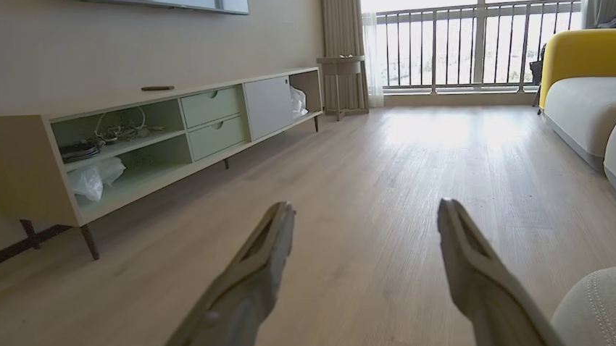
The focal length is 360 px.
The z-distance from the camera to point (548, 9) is 2.7m.
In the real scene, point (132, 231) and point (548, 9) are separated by 3.4m, point to point.
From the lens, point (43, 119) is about 1.1m away.
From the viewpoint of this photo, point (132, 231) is 1.5m away.
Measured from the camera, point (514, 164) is 1.6m away.
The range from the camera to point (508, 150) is 1.9m.
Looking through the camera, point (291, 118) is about 2.3m away.
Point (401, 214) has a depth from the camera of 1.3m.
